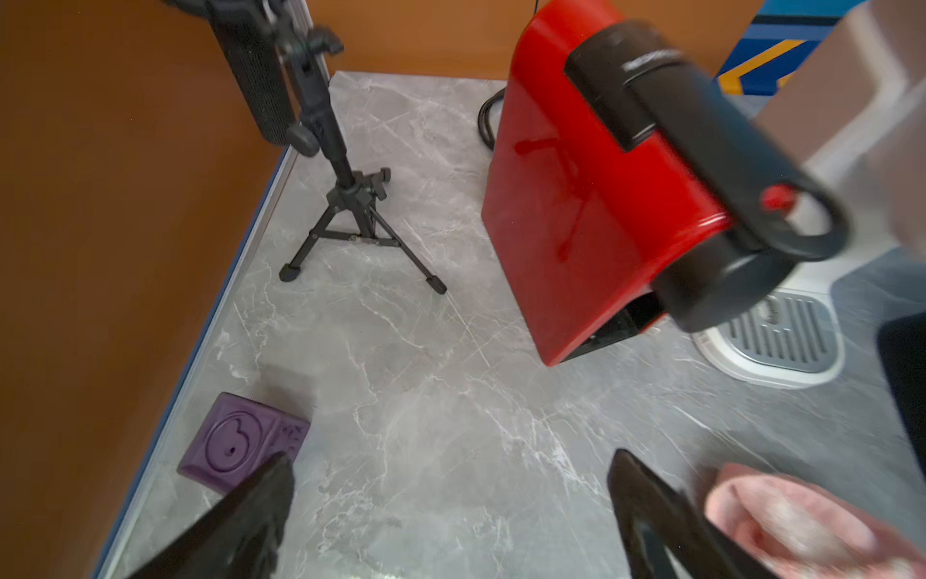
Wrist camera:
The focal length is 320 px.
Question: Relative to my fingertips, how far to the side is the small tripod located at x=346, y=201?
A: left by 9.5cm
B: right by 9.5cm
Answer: A

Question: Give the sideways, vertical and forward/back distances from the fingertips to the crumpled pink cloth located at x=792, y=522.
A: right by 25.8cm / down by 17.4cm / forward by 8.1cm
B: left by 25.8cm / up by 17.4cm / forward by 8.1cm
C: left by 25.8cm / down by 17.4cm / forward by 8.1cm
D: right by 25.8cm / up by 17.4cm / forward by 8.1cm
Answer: A

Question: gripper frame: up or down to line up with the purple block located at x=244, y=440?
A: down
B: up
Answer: A

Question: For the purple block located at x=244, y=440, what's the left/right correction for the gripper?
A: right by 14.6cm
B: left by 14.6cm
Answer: B

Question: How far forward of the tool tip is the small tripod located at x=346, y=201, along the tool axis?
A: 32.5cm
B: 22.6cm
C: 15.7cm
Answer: B

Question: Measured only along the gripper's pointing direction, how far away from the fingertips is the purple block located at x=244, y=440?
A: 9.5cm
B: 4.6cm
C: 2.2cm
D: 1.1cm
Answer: A

